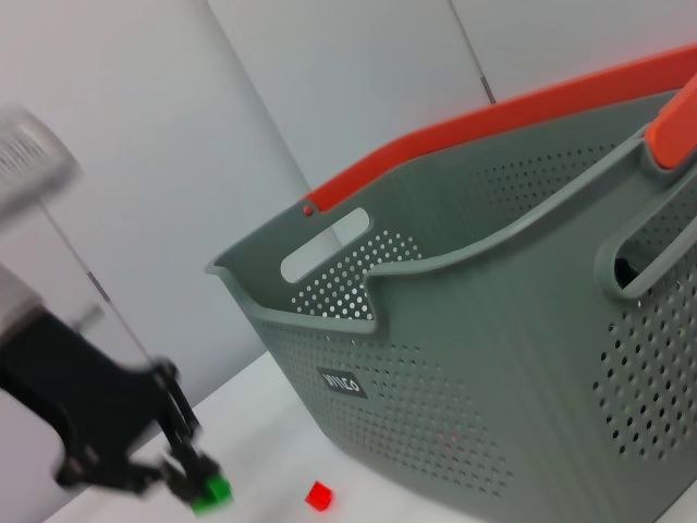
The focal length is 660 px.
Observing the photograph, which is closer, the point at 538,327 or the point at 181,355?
the point at 538,327

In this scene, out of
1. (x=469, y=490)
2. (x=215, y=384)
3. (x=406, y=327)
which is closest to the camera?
(x=406, y=327)

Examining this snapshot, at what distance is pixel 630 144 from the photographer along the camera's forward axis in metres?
0.297

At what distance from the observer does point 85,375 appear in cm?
39.6

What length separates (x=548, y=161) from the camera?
0.508 m

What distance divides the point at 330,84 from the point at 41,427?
20.40 inches

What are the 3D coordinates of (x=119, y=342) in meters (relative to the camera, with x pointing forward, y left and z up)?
(0.826, 0.294, -0.099)

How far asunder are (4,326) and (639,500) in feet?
1.159

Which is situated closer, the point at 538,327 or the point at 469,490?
the point at 538,327

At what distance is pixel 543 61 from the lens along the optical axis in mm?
480

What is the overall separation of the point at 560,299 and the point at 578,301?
0.011m

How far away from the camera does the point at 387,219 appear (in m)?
0.626

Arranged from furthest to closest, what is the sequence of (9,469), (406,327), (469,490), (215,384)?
(215,384) > (9,469) > (469,490) > (406,327)

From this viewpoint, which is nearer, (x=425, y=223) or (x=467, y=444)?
(x=467, y=444)

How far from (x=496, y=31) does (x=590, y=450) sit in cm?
32.1

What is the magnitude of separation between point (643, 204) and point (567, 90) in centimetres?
18.2

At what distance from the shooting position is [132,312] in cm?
82.9

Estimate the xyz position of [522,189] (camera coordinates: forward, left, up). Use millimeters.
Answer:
(541, -136, 61)

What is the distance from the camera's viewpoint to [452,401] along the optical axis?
0.343 metres

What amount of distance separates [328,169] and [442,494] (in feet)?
1.544

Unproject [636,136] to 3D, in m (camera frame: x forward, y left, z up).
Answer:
(0.301, -0.127, 0.057)

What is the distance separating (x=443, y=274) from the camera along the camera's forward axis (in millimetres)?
284

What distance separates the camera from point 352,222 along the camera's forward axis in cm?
86.0
